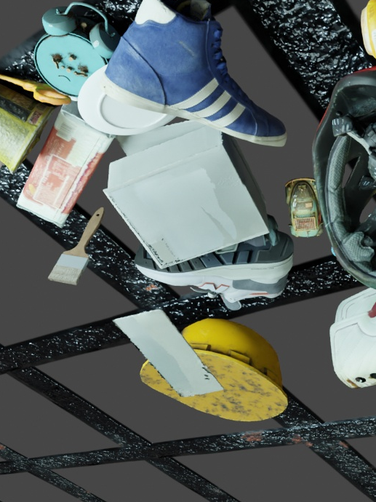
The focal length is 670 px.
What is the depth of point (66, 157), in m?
0.906
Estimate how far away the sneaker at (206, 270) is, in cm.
101.1
